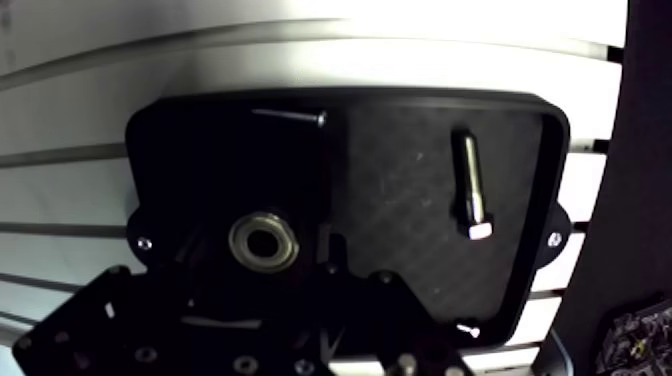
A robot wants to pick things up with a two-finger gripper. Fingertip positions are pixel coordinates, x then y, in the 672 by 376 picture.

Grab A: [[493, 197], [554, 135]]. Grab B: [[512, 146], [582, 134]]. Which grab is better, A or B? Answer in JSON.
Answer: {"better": "B", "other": "finger_hits_object"}

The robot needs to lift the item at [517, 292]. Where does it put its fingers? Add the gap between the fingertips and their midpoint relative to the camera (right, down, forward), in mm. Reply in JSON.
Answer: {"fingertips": [[414, 136], [458, 58]], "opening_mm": 39, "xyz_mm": [44, -42, 154]}

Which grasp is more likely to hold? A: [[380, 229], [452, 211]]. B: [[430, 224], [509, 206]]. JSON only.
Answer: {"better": "B", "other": "finger_hits_object"}

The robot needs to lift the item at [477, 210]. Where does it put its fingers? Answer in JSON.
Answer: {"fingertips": [[436, 185], [501, 180]]}

